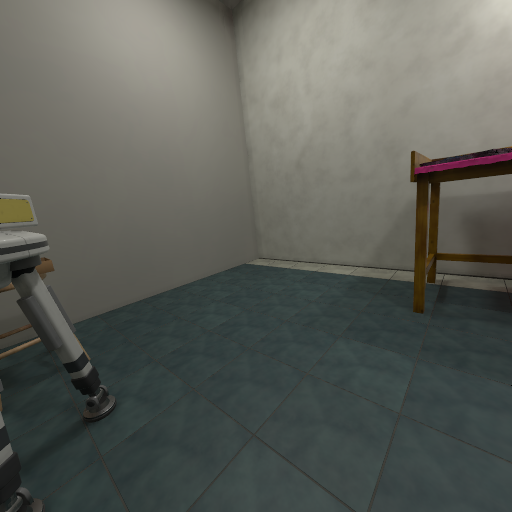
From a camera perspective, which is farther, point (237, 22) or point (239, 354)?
point (237, 22)

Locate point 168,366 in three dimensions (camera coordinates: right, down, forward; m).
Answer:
(-0.375, 0.474, 1.014)

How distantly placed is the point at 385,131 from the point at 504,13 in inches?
28.72

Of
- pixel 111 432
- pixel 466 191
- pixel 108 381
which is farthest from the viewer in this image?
pixel 466 191

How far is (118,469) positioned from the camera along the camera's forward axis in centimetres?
61.5

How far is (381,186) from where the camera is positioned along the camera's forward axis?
1866mm

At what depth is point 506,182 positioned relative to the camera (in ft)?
4.668

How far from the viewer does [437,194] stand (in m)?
1.464

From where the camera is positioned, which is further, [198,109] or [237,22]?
[237,22]

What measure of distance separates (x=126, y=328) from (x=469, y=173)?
1.892 metres

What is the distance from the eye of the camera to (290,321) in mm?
1284

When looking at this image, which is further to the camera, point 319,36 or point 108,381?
point 319,36

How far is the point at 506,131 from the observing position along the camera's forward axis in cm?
137.8

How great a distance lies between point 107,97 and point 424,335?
7.766 ft

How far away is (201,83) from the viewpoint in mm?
2189

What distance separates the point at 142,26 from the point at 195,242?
66.60 inches

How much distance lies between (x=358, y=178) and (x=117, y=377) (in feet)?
6.816

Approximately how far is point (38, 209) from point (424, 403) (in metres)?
2.067

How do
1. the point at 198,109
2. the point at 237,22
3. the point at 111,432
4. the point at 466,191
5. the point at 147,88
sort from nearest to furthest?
1. the point at 111,432
2. the point at 466,191
3. the point at 147,88
4. the point at 198,109
5. the point at 237,22

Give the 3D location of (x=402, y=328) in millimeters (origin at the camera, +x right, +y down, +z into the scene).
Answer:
(684, 338, 1104)

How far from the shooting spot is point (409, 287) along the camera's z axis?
155.8 cm

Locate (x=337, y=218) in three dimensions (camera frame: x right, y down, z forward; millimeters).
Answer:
(743, -342, 2157)

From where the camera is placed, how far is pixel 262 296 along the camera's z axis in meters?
1.682
